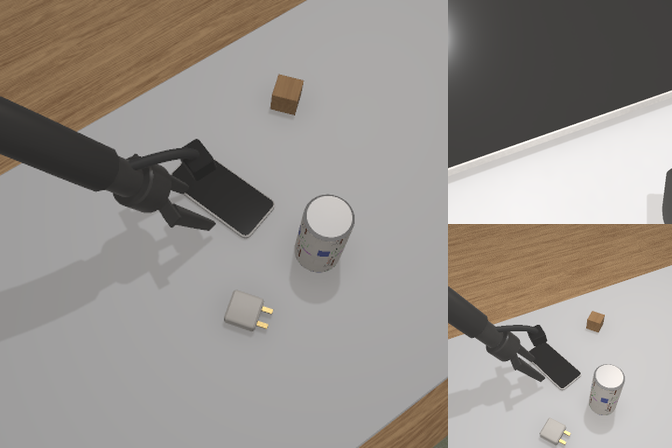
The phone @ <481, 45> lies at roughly 0.12 m from the camera.
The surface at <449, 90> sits 0.11 m from the camera.
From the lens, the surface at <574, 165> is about 0.13 m away.
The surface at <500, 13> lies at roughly 0.12 m from the camera.
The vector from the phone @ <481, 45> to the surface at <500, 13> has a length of 0.01 m.
